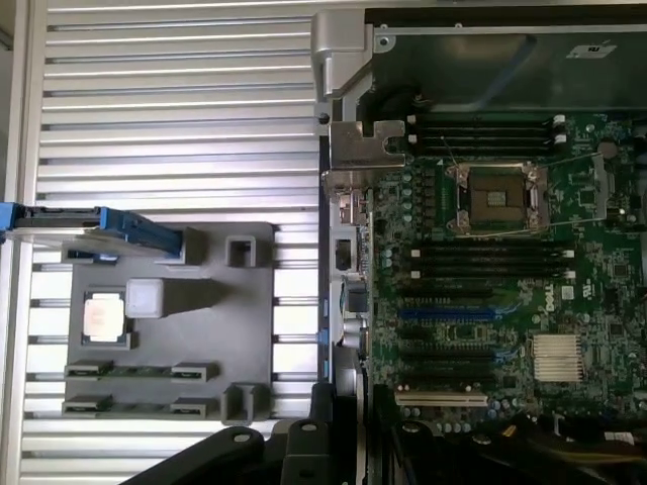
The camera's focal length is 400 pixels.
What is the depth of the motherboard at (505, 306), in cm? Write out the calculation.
Physical span ~ 30.6 cm
Opposite edges: (505, 113), (505, 417)
Span in pixels = 417 - 113 = 304 px
Depth = focal length * physical span / span in pixels = 400 * 30.6 / 304 = 40.3 cm
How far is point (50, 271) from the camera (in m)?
0.440
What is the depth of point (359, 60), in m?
0.270
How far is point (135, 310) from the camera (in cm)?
28.2
